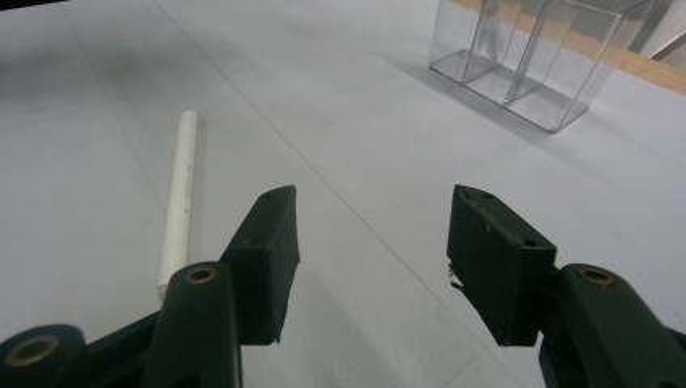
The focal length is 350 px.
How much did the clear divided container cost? I can't tell its price from the photo.
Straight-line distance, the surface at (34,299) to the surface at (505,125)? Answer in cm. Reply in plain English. The vector from the surface at (34,299) to the surface at (505,125) has a length of 30.8 cm.
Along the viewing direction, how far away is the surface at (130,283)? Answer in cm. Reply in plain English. Looking through the camera, the surface at (130,283) is about 17.7 cm away.
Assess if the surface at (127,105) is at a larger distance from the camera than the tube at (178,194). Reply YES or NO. YES
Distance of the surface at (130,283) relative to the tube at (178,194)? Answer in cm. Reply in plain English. The tube at (178,194) and the surface at (130,283) sit about 5.3 cm from each other.
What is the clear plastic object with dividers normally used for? Holding and sorting small items
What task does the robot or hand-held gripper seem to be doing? It seems to be getting ready to pick something up, as its jaws are open and empty above the table.
